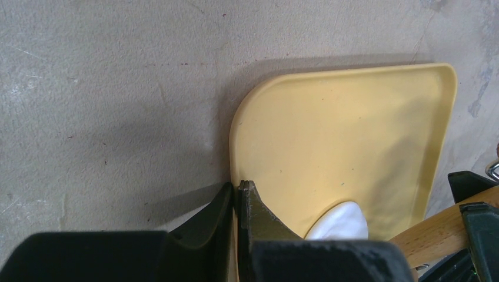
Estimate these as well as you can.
[request] Considering only the vertical axis of the image, is the yellow tray located at (338, 131) down or up from the wooden roller?
[reply] Up.
[request] Tell me whether the white dough is left or right of the wooden roller in the image.
[reply] Left.
[request] Considering only horizontal position, should the yellow tray located at (338, 131) be moved right or left to be centred in the frame?
[reply] Left.
[request] Does the yellow tray located at (338, 131) need to move down or up in the image so that it reaches the white dough?
[reply] Down.
